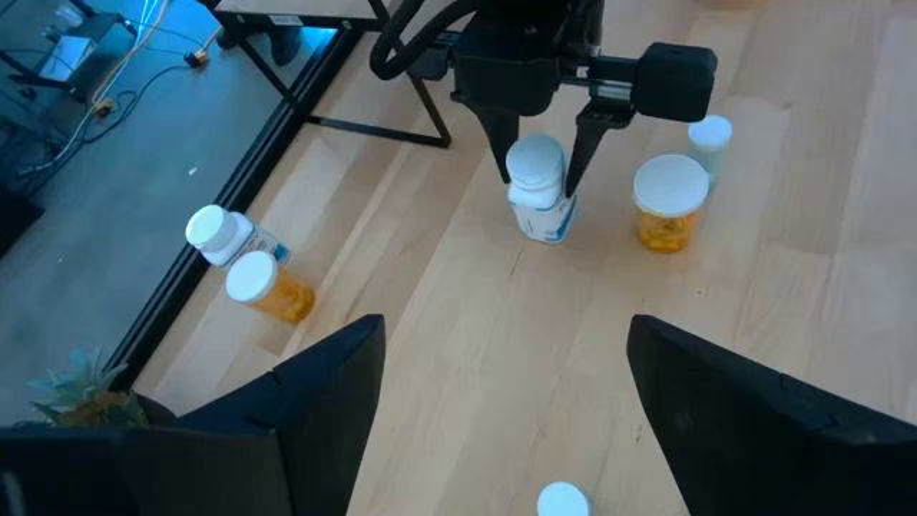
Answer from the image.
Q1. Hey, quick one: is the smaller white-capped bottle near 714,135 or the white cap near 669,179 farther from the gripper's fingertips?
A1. smaller white-capped bottle

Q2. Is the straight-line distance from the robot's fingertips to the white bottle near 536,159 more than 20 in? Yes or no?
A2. No.

